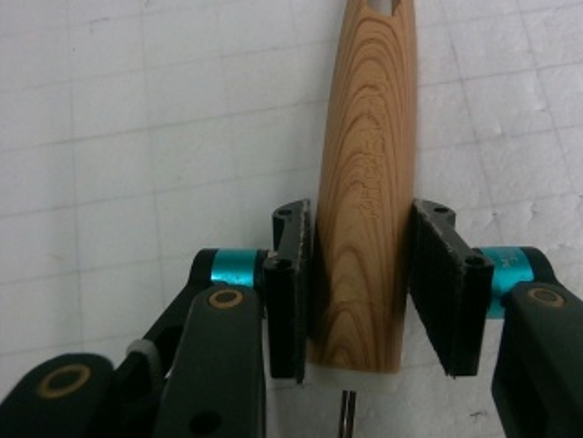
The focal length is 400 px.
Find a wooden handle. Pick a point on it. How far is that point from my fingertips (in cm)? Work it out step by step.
Where the fingertips would meet: at (350, 248), depth ≈ 11.2 cm
Wooden handle: at (365, 187), depth ≈ 8.3 cm
Forward = object depth − fingertip depth = 8.3 − 11.2 = -2.9 cm
Right of the fingertips ≈ 0.1 cm
Down from the fingertips ≈ -1.5 cm
Straight-line distance = √(forward² + right² + down²) = √((-2.9)² + 0.1² + (-1.5)²) = 3.3 cm
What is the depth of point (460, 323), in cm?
6.7
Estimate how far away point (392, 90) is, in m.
0.09
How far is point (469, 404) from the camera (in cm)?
10.1
